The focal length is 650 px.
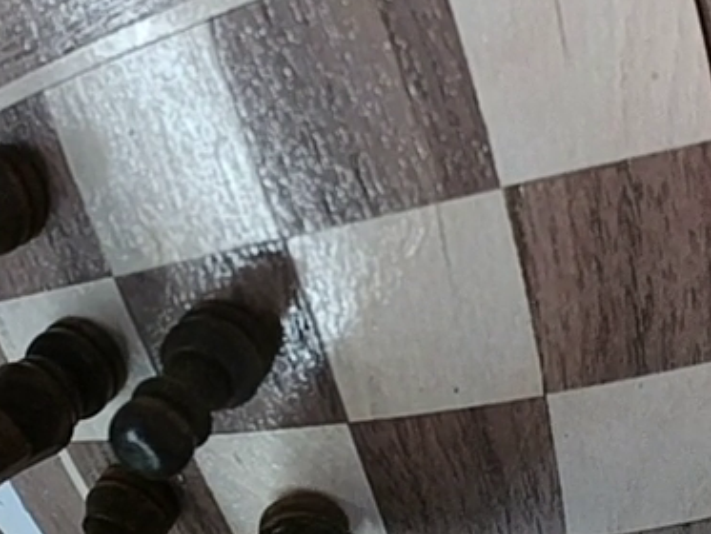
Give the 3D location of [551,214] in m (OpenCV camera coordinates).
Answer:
(0.024, -0.006, 0.078)

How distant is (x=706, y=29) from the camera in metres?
0.065

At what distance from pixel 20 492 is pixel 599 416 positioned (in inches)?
4.72

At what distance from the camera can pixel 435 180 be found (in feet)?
0.260

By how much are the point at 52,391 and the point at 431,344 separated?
0.055 meters

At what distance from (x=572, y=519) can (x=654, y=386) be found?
0.027 meters

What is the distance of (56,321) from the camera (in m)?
0.100

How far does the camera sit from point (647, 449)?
88 mm

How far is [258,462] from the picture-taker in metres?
0.104

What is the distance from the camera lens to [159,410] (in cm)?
7.3

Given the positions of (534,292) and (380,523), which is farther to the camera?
(380,523)

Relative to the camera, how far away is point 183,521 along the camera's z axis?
0.380 feet

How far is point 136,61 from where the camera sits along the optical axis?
0.265 ft

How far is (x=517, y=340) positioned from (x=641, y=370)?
0.018 meters

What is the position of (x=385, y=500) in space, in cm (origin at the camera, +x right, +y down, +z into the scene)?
(0.5, 3.8, 10.2)

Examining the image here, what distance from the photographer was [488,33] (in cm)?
7.1

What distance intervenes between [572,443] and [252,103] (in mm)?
66

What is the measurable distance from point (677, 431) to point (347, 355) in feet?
0.165

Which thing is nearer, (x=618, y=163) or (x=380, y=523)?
(x=618, y=163)

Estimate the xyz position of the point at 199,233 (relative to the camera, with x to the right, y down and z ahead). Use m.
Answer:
(-0.022, -0.005, 0.089)

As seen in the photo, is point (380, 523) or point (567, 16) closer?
point (567, 16)
